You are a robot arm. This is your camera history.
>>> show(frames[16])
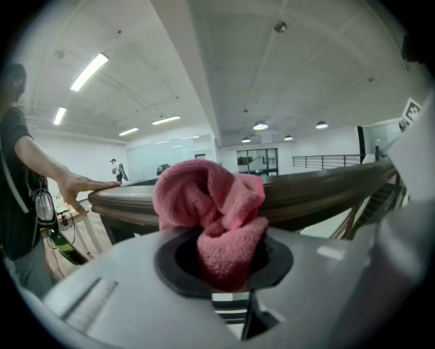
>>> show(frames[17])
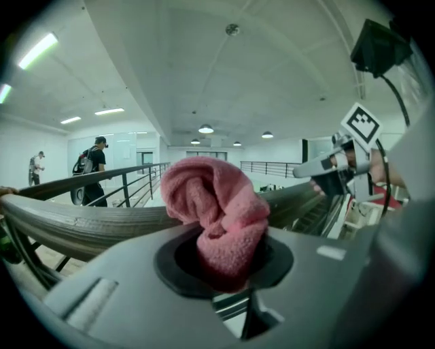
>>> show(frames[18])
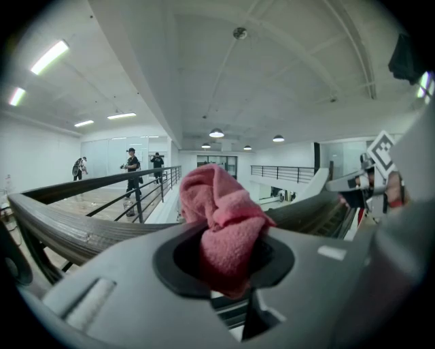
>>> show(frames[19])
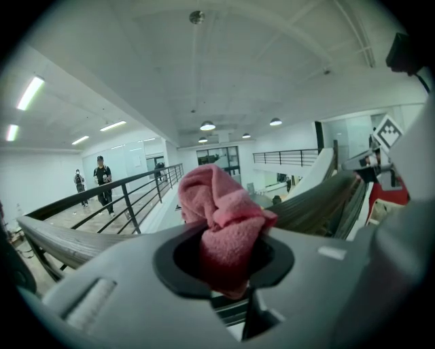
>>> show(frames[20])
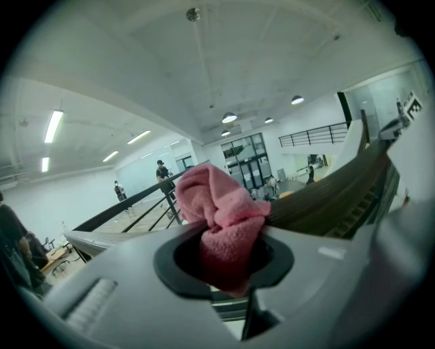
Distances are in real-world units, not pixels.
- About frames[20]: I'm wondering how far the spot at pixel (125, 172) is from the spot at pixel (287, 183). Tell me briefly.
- Estimated: 10.99 m.
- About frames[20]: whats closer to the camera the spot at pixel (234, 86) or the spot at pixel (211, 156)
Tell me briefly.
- The spot at pixel (234, 86) is closer.
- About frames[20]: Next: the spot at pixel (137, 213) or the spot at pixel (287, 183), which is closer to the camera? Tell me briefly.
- Pretty sure it's the spot at pixel (137, 213).
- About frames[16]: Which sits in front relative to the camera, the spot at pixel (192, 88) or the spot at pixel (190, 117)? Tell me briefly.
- The closer one is the spot at pixel (192, 88).
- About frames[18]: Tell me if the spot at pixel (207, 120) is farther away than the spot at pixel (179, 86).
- Yes
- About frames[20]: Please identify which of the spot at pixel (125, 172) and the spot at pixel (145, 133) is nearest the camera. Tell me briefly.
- The nearer one is the spot at pixel (145, 133).
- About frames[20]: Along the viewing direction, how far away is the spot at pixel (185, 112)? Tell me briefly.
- 3.58 m, roughly.
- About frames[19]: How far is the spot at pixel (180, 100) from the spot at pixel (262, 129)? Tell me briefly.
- They're about 5.28 m apart.
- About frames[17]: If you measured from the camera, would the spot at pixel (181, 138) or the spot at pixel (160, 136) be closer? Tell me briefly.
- The spot at pixel (160, 136).
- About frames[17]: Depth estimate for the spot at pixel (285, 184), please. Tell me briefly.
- 4.90 m or so.
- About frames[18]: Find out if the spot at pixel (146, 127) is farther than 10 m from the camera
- No
